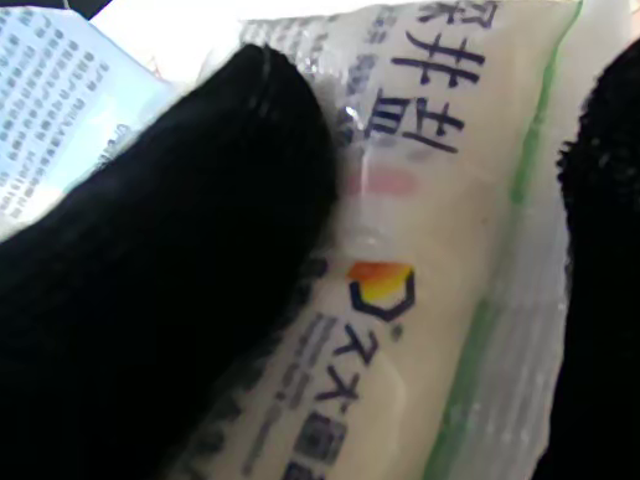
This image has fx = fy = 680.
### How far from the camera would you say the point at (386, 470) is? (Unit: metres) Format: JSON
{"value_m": 0.064}

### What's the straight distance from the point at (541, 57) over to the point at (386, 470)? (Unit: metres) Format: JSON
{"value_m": 0.050}

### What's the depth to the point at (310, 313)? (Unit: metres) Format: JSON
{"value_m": 0.071}

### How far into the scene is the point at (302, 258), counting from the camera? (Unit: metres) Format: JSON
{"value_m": 0.074}

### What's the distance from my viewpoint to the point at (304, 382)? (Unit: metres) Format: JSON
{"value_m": 0.067}

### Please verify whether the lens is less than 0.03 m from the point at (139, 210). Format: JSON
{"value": false}

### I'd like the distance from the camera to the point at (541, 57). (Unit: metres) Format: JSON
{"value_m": 0.079}

